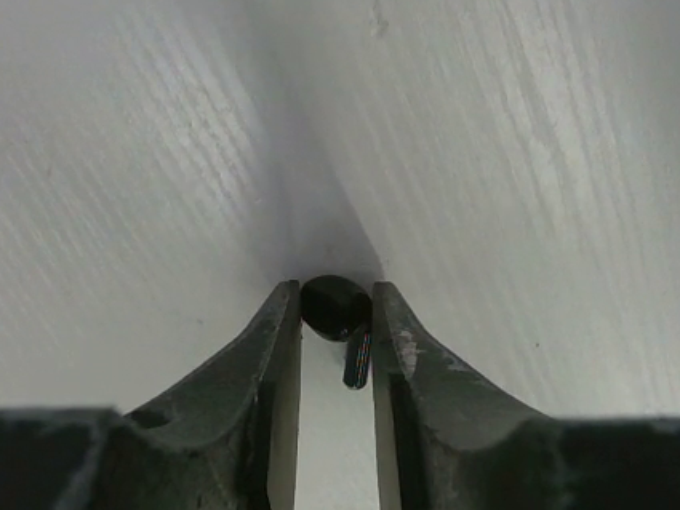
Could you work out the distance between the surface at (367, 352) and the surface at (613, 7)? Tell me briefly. Roughly 9.4 cm.
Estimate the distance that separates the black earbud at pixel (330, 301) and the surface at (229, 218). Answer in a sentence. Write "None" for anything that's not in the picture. I get 3.0 cm.
